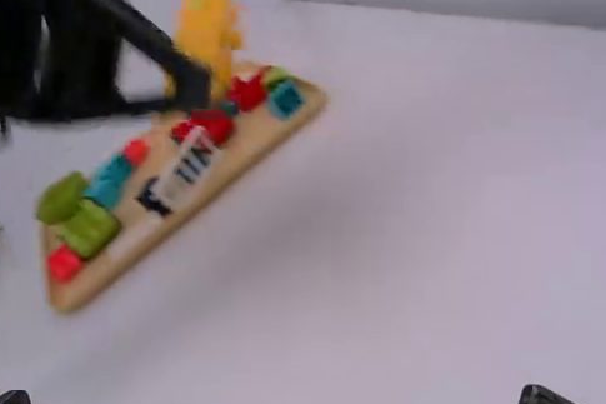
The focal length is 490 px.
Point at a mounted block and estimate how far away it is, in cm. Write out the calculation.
Position in the image: (91, 229)
Opposite edges: (70, 247), (106, 210)
Size in the image = sqrt((106 - 70)^2 + (247 - 210)^2) = 52 px
Physical size ≈ 5.7 cm
Distance from the camera = focal length * physical size / size in the image = 490 * 5.7 / 52 = 53.7 cm
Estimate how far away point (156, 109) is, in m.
0.22
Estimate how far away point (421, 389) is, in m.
0.26
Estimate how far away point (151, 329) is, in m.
0.42
